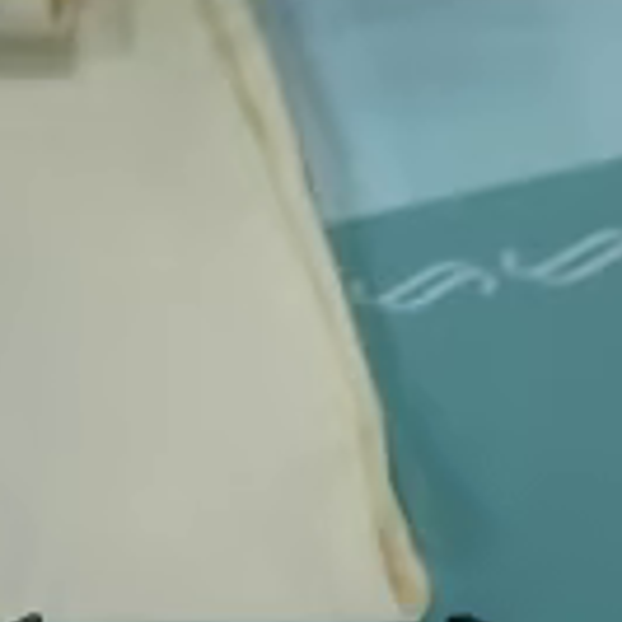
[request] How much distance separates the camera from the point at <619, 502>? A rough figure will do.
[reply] 0.25 m or so.
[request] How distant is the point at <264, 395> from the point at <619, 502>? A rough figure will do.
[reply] They're about 0.09 m apart.
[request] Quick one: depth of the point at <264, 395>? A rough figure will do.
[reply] 0.28 m from the camera.
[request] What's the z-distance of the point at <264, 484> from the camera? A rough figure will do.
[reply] I'd say 0.28 m.
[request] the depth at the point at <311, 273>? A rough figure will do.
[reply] Roughly 0.26 m.
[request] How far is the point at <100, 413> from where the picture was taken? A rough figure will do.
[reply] Somewhere near 0.30 m.
